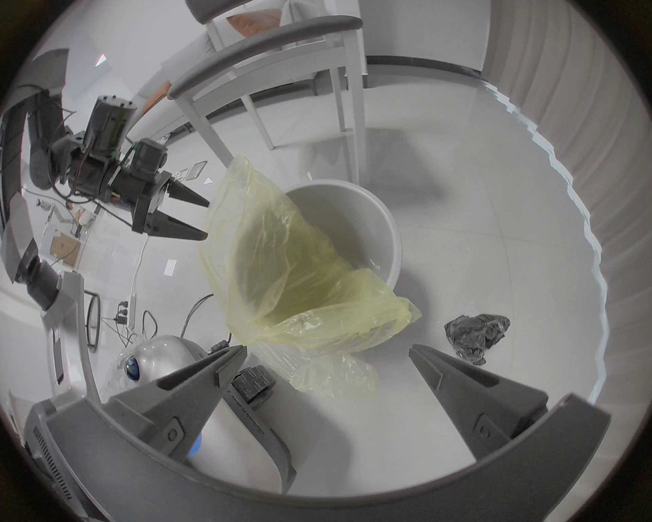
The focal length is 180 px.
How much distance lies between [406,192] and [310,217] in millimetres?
365

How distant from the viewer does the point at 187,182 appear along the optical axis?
796mm

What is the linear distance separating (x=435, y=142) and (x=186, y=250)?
1.114 m

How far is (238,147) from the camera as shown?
2.616 feet

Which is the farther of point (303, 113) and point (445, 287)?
point (303, 113)

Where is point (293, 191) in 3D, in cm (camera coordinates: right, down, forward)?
(-5.2, -11.3, 27.2)

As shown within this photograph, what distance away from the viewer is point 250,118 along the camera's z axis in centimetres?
92.3

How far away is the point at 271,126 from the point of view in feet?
2.654

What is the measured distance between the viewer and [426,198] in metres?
0.484

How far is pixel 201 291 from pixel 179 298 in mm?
127

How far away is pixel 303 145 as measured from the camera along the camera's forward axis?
0.678 m

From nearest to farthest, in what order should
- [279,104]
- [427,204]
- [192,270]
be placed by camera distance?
[427,204] < [192,270] < [279,104]

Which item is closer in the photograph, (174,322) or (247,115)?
(174,322)

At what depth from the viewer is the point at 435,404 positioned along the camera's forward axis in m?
0.302

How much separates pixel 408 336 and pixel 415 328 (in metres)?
0.026

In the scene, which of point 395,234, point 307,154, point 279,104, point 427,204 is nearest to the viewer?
point 395,234

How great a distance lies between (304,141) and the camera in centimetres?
69.2

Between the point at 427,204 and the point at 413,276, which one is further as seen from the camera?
the point at 427,204

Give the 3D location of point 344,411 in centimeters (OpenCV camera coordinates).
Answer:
(4.5, 35.6, 33.9)

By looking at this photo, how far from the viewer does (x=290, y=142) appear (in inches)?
27.90

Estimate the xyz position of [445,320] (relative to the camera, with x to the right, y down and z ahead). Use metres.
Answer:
(0.293, 0.143, 0.366)

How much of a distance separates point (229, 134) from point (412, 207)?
1176 mm

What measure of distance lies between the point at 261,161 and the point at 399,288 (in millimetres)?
754
